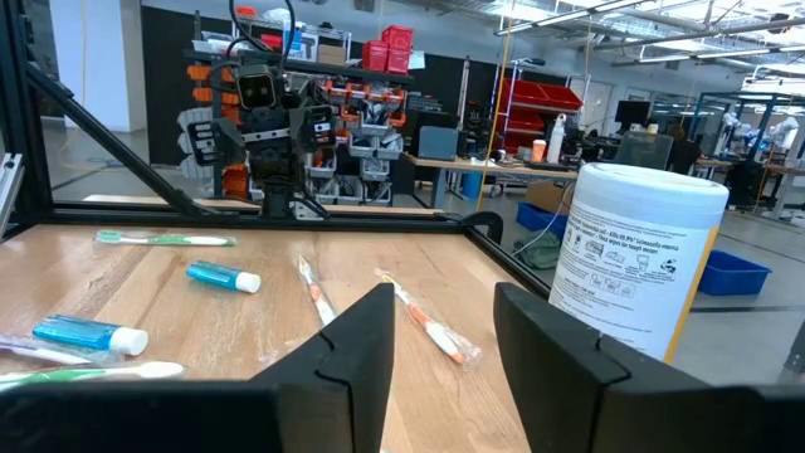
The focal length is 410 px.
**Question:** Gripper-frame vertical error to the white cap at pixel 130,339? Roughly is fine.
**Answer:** down: 6 inches

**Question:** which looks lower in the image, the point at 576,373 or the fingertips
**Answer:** the point at 576,373

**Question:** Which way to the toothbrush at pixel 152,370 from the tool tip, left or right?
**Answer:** left

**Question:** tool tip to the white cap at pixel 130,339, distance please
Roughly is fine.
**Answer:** about 14 inches

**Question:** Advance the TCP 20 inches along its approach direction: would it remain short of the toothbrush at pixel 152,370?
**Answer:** no

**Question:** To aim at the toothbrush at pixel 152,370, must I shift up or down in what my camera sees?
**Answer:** down

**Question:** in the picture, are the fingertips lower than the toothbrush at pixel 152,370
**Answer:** no

